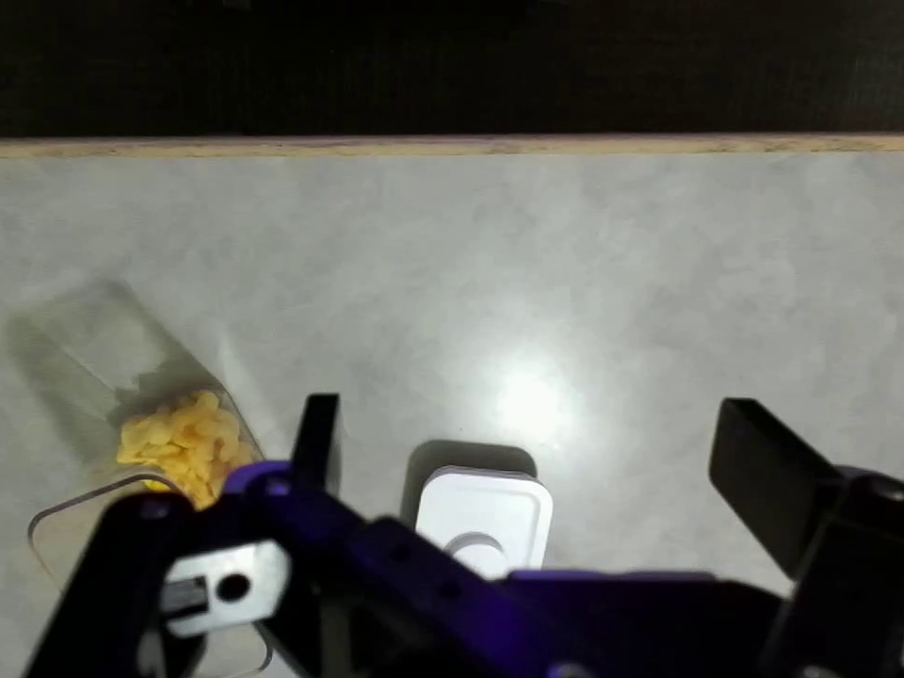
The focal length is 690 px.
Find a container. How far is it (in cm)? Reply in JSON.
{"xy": [85, 494], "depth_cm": 55.0}
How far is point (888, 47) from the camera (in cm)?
123.4
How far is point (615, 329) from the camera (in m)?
0.538
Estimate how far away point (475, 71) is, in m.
1.234
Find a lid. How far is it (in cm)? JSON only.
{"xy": [503, 504], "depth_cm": 54.7}
